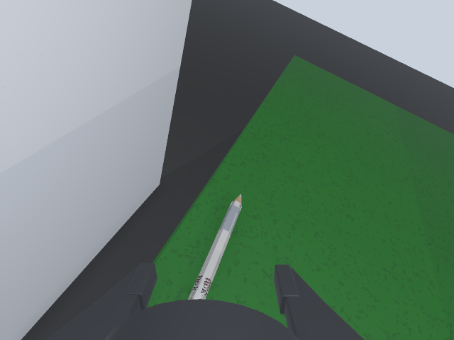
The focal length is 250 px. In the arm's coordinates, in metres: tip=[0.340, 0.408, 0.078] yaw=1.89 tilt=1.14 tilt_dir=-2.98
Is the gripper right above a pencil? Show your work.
Pencil: at (216, 251)
Going straight down, the gripper lands at: (210, 278)
Error right in the image ≈ 0.003 m
Error up in the image ≈ 0.016 m
Image right, in the arm's axes = (cos(yaw), sin(yaw)) = (cos(1.89), sin(1.89)) = (-0.314, 0.949)
Image up, in the arm's axes = (-sin(yaw), cos(yaw)) = (-0.949, -0.314)
Move = error right · image right + error up · image up = 0.003 · (-0.314, 0.949) + 0.016 · (-0.949, -0.314) = (-0.016, -0.002) m
Goal = tip + move = (0.340, 0.408) + (-0.016, -0.002) = (0.324, 0.406) m
Length of the move = √((-0.016)² + (-0.002)²) = 0.016 m
Lined up (within 0.02 m)? 0.016 < 0.02, so yes
